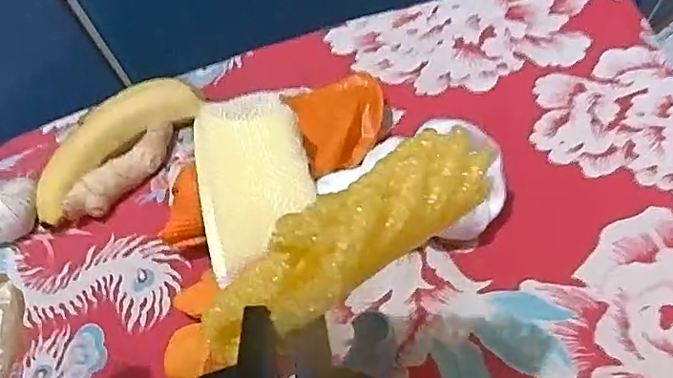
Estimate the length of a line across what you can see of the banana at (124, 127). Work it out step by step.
Actual size ≈ 13.0 cm
Edge pixels: (36, 197), (183, 82)
Apparent size = √((183 - 36)² + (197 - 82)²) = 187 px
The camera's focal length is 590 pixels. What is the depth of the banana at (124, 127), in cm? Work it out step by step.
Depth = focal length × actual size / apparent size = 590 × 13.0 / 187 = 41.0 cm
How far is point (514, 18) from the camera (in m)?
0.345
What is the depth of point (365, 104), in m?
0.312
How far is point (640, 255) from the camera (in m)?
0.204
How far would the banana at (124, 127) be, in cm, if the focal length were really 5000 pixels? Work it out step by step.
Depth = focal length × actual size / apparent size = 5000 × 13.0 / 187 = 347.6 cm
